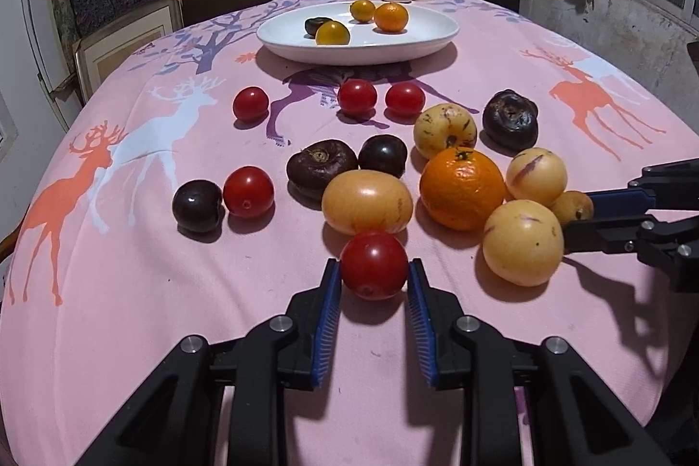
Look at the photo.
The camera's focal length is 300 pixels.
Suppose a lens blur is added that grows stronger with distance from the camera. Which of the dark fruit at (383, 153) or the yellow fruit at (523, 244) would be more blurred? the dark fruit
If a depth image from this camera shows near things brighter, would the dark fruit at (383, 153) appear darker than the red tomato at (373, 261)? yes
If a robot told to pick up whichever of the yellow fruit at (523, 244) or the dark fruit at (383, 153) is on the right grabbed the wrong one, which did it grab? the dark fruit
Along the camera's left-right direction, which way would the yellow fruit at (523, 244) have to move to get farther from the dark fruit at (383, 153): left or right? right
